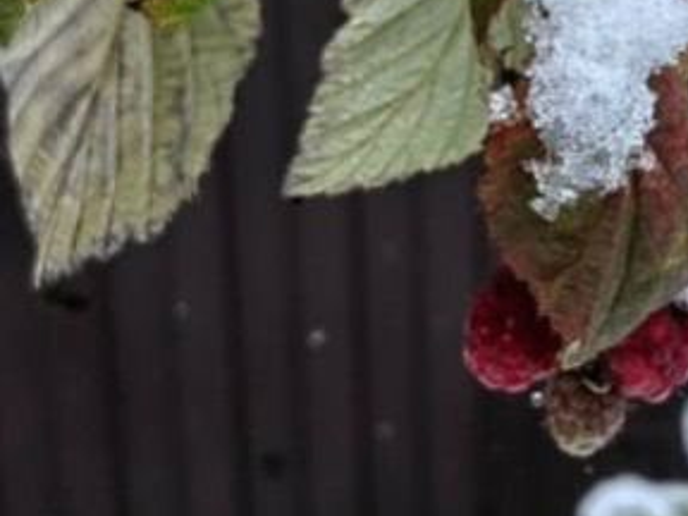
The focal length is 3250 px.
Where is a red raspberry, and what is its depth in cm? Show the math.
Pixel: (510, 338)
Opposite edges: (498, 268), (519, 390)
Apparent span = sqrt((519 - 498)^2 + (390 - 268)^2) = 124 px
Physical span: about 1.6 cm
Depth = focal length * physical span / apparent span = 3250 * 1.6 / 124 = 41.9 cm
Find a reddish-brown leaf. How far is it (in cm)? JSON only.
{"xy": [607, 230], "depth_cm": 38.6}
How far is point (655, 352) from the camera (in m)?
0.437
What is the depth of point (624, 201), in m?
0.386
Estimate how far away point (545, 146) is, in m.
0.386
